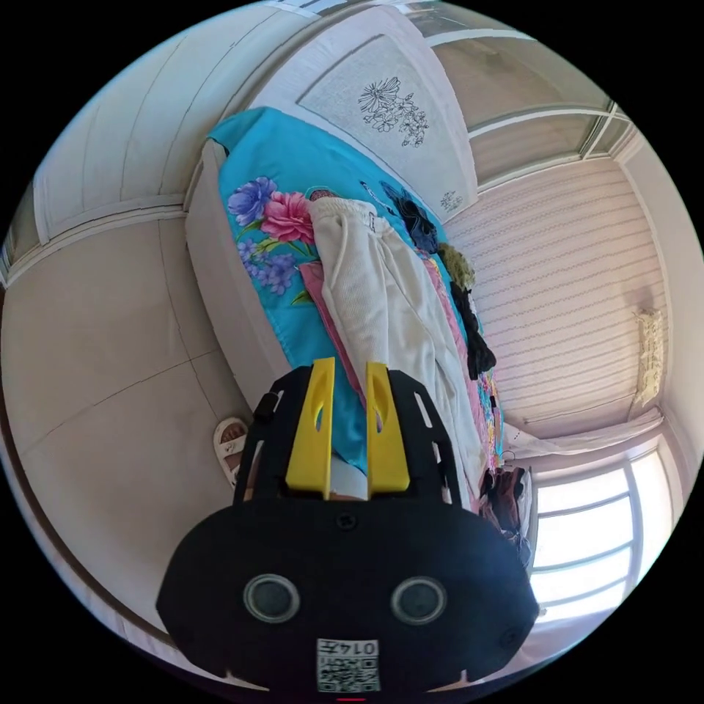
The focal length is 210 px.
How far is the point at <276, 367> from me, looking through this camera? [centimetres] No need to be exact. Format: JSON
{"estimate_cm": 34}

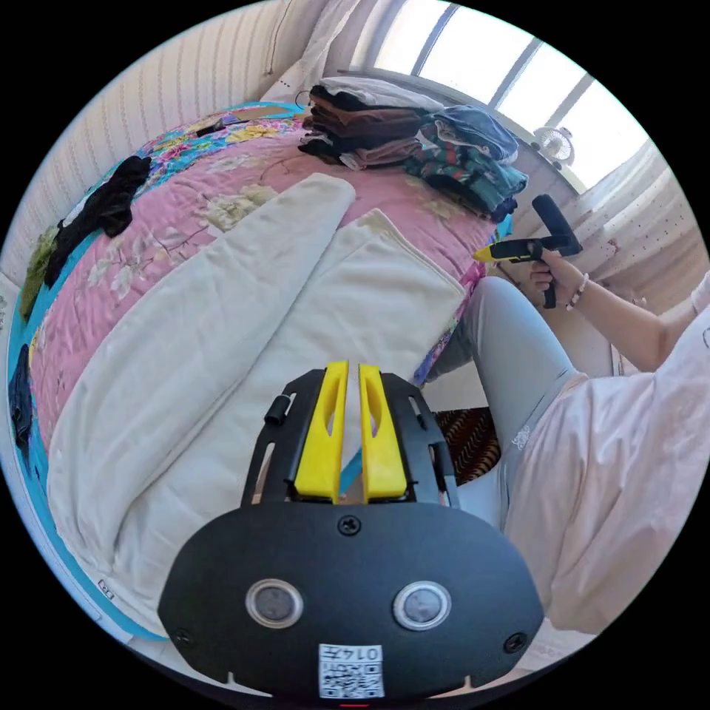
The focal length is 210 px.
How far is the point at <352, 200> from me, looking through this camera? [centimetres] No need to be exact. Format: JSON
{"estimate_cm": 36}

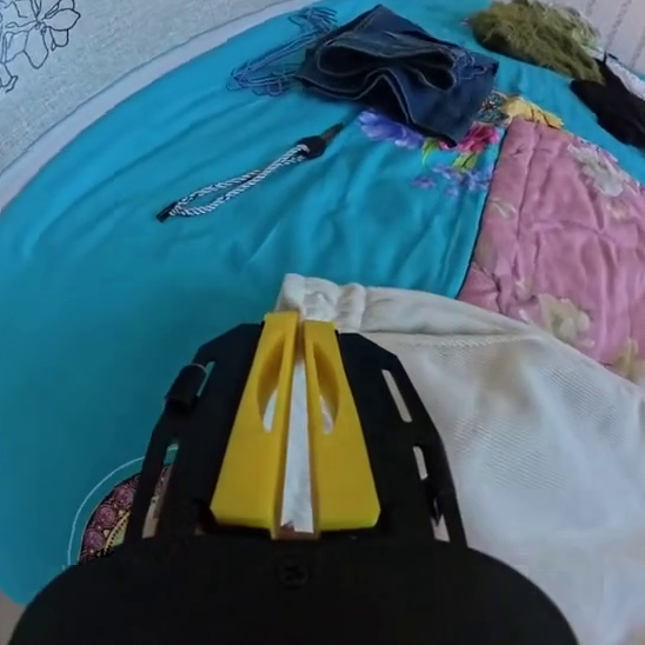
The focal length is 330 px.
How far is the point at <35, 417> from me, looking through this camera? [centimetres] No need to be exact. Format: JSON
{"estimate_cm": 21}

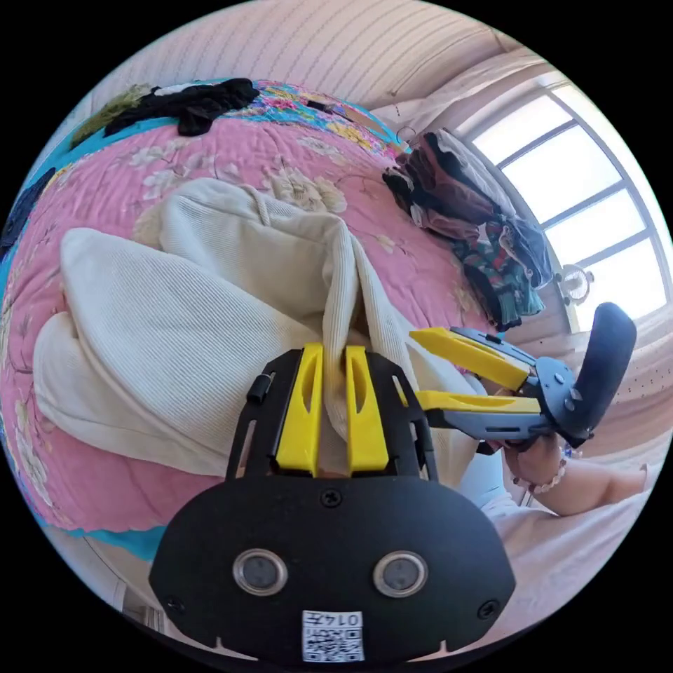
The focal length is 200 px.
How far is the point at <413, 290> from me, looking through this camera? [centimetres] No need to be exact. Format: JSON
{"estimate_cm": 39}

